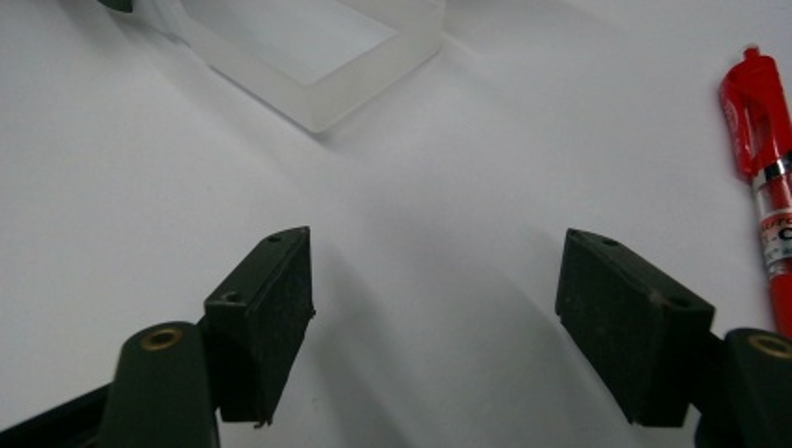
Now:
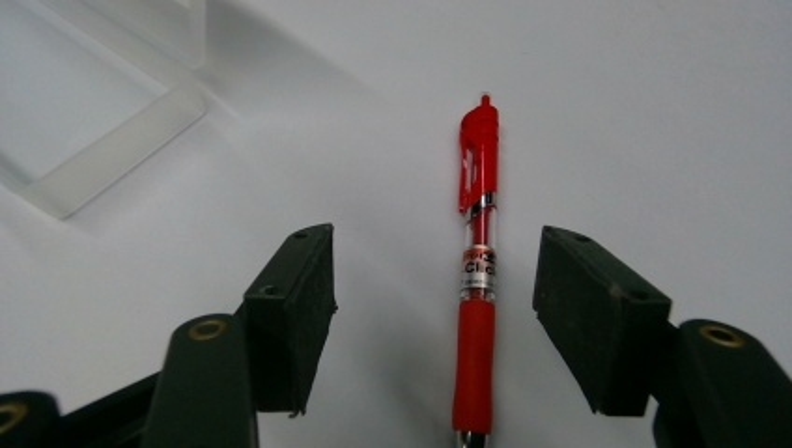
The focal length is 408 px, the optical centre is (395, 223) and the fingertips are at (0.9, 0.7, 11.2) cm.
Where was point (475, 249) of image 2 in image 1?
[785, 214]
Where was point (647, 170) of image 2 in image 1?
out of view
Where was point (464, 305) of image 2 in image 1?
[778, 280]
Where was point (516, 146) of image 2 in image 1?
out of view
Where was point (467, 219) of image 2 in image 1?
[761, 182]
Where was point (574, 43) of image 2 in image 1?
out of view
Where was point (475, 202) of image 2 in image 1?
[769, 164]
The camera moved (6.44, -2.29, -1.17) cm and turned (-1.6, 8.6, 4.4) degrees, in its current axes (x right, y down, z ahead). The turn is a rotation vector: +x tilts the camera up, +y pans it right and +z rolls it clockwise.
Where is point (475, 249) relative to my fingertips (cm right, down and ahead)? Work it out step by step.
In image 1: (785, 214)
Lens distortion: small
Without the rotation = (785, 214) rotated by (1.6, -8.6, -4.4) degrees = (680, 180)
Disparity in x = 680 − 475 = 205 px
Pixels from centre = 680 − 395 = 285 px
Depth = (focal length × move right − pixels from centre × move ahead) ÷ disparity = (408 × 6.44 − 285 × (-1.17)) ÷ 205 = (2627.52 − (-333.45)) ÷ 205 = 2960.97 ÷ 205 = 14.4 cm
Right of the camera = (x − centre x) × depth ÷ focal length = (475 − 395) × 14.4 ÷ 408 = 2.8 cm
Down from the camera = (y − centre y) × depth ÷ focal length = (249 − 223) × 14.4 ÷ 408 = 0.9 cm
Offset = (right, down, depth) − fingertips = (2.8, 0.9, 14.4) − (0.9, 0.7, 11.2) = (1.9, 0.2, 3.2) cm
Between the fingers? no
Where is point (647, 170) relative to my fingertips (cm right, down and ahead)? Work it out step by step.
In image 1: out of view, so can't triangulate
Depth by eye ≈ 17.4 cm
Right of the camera ≈ 10.9 cm
Down from the camera ≈ -2.3 cm
Offset = (right, down, depth) − fingertips = (10.9, -2.3, 17.4) − (0.9, 0.7, 11.2) = (10.0, -3.0, 6.2) cm
Between the fingers? no
